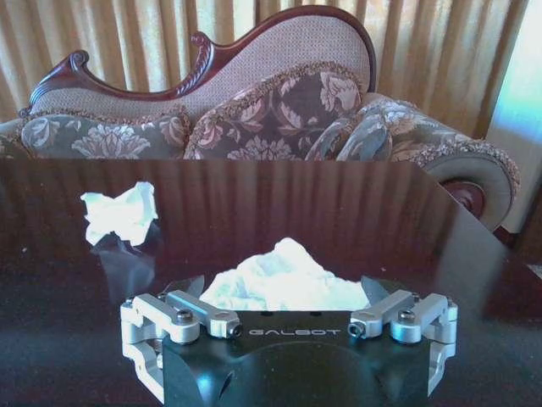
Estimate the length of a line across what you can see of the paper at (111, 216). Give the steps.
True span ≈ 6.0 cm
Edges: (87, 220), (155, 211)
Span in pixels = √((155 − 87)² + (220 − 211)²) = 69 px
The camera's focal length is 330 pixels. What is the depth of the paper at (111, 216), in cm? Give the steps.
Distance = focal length × true span ÷ span in pixels = 330 × 6.0 ÷ 69 = 28.7 cm
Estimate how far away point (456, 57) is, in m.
2.023
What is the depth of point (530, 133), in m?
1.507
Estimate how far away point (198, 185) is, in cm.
43.6
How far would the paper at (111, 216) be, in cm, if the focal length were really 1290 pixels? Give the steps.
Distance = focal length × true span ÷ span in pixels = 1290 × 6.0 ÷ 69 = 112.2 cm
